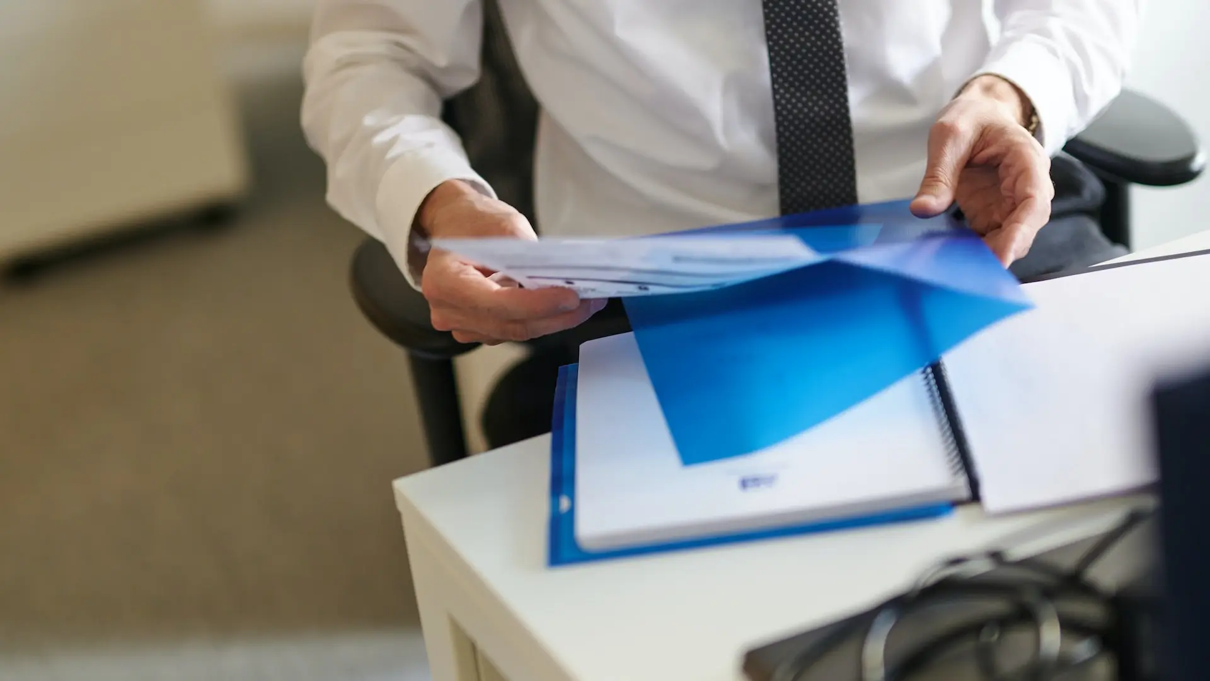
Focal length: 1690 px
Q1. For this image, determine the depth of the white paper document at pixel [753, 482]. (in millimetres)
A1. 952

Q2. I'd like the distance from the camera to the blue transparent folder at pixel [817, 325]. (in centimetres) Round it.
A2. 104

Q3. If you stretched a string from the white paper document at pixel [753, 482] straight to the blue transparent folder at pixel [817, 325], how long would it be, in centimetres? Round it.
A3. 13

